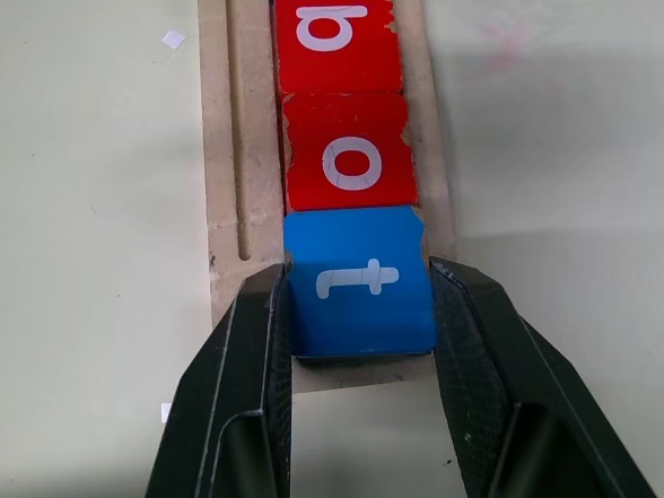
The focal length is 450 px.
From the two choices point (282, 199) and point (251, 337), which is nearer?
point (251, 337)

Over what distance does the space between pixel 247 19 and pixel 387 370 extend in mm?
102

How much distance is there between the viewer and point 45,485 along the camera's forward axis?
4.36 inches

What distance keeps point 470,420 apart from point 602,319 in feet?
0.278

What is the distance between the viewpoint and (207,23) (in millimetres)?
124

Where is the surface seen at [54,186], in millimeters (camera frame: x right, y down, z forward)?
(-80, -18, 125)

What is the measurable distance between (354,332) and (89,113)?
4.09 inches

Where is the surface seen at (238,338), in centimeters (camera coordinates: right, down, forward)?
(-1.5, 1.4, 6.9)

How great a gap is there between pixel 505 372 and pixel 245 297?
44 millimetres

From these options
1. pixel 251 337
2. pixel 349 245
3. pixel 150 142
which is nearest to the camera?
pixel 251 337

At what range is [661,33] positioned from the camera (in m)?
0.156

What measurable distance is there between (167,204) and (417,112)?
2.99 inches

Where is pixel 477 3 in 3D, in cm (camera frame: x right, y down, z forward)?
(4.8, -8.2, 14.9)

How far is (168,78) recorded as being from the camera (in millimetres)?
135

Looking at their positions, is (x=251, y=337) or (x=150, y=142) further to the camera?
(x=150, y=142)

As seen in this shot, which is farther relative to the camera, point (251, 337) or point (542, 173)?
point (542, 173)

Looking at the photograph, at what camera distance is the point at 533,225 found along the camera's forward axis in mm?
137

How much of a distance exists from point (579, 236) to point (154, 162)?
13.1cm

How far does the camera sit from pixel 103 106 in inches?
5.15

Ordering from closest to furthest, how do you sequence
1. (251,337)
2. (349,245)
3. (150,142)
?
(251,337)
(349,245)
(150,142)

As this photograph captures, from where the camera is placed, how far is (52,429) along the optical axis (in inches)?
4.47

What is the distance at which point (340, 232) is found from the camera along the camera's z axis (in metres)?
0.097

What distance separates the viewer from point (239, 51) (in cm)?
12.1
